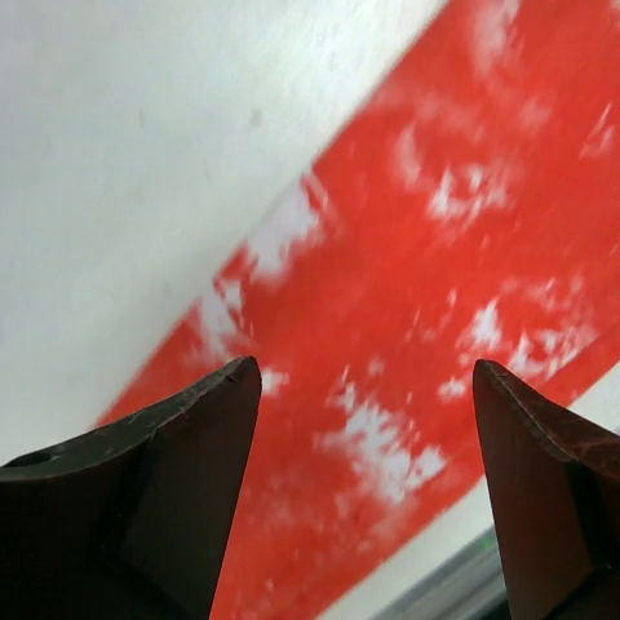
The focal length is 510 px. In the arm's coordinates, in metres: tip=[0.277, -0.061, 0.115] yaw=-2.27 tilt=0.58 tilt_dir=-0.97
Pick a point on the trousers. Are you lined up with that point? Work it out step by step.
Trousers: pixel (496, 258)
Going straight down, the gripper lands at: (339, 282)
Error right in the picture ~ 0.078 m
Error up in the picture ~ 0.008 m
Picture right, in the arm's axes = (cos(yaw), sin(yaw)) = (cos(-2.27), sin(-2.27)) = (-0.644, -0.765)
Picture up, in the arm's axes = (-sin(yaw), cos(yaw)) = (0.765, -0.644)
Move = error right * picture right + error up * picture up = 0.078 * (-0.644, -0.765) + 0.008 * (0.765, -0.644) = (-0.044, -0.065) m
Goal = tip + move = (0.277, -0.061) + (-0.044, -0.065) = (0.233, -0.126) m
Length of the move = sqrt((-0.044)**2 + (-0.065)**2) = 0.078 m
Lined up (within 0.02 m)? 0.078 >= 0.02, so no
